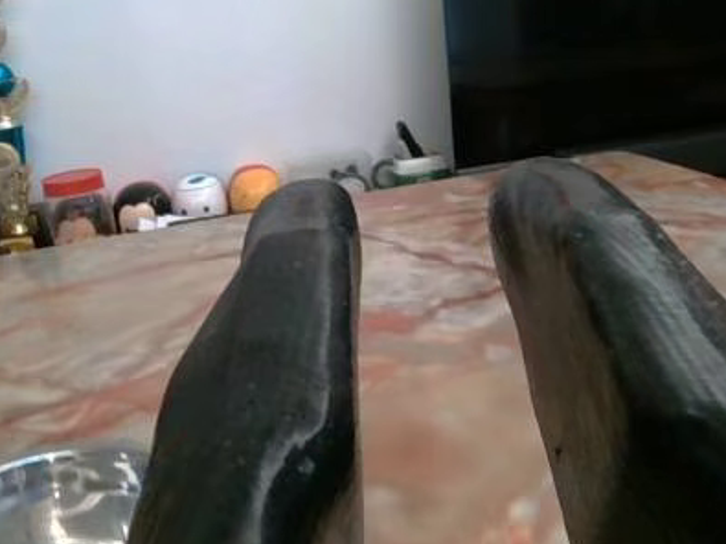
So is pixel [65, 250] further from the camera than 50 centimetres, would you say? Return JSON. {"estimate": true}
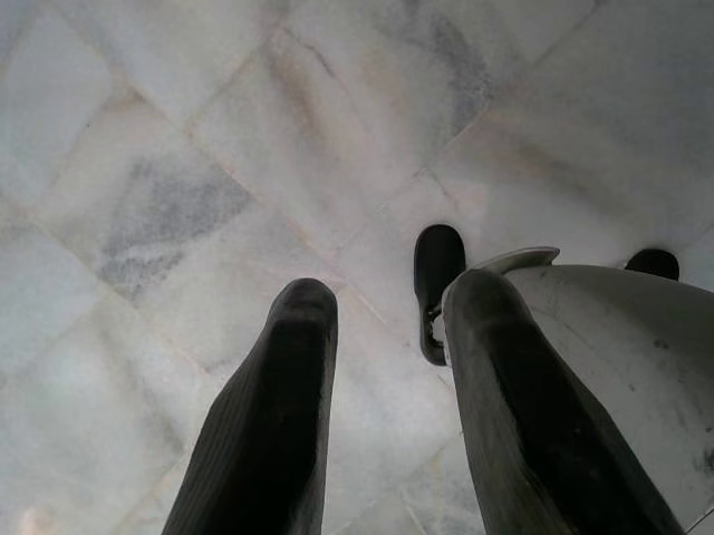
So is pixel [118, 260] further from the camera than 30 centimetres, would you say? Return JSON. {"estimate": true}
